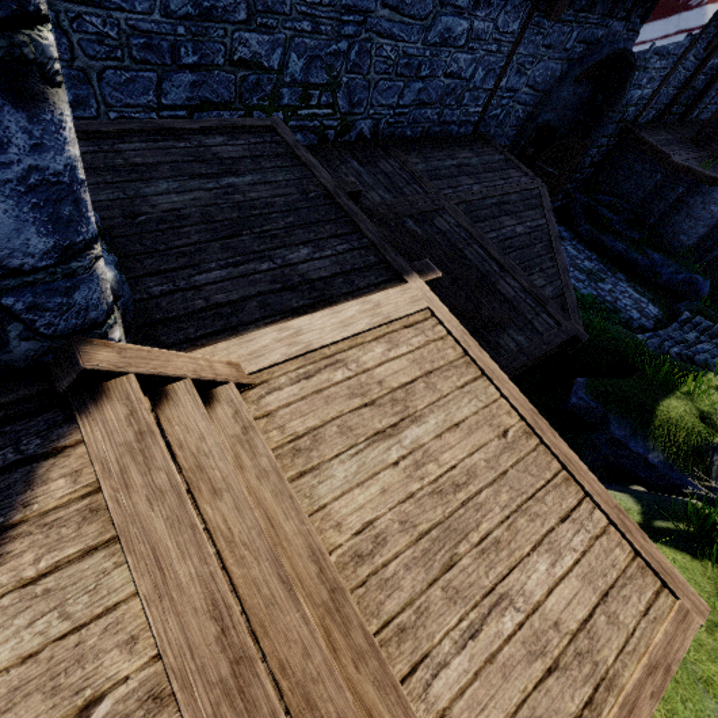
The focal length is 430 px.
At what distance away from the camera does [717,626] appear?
4688 mm

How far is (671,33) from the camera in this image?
768cm

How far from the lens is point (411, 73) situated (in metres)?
8.79

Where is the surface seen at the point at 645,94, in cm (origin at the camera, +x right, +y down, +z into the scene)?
(1077, -996, 1523)

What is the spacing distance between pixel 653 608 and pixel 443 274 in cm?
392

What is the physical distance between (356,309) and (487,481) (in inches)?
64.6

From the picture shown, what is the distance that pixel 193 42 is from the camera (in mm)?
6253

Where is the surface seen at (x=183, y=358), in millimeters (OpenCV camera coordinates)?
(-1007, -13, 2546)

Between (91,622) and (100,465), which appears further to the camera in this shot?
(100,465)

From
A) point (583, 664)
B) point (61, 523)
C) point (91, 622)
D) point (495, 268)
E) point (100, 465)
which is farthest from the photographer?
point (495, 268)

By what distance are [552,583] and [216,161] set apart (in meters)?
4.53

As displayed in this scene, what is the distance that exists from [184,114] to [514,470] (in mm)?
7395

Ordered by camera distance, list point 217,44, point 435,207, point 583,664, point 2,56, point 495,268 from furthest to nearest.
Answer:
point 435,207
point 495,268
point 217,44
point 583,664
point 2,56

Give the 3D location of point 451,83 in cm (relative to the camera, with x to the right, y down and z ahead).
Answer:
(217, -644, 961)

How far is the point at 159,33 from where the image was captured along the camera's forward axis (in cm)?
594

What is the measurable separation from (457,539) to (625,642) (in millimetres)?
1150

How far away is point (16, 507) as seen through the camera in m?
1.78

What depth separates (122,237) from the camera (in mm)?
3400

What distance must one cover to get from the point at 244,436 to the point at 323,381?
0.73 metres

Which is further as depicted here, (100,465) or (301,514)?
(301,514)

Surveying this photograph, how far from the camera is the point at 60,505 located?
1828 mm

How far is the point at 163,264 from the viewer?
3349 millimetres

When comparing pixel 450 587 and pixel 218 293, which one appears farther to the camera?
pixel 218 293
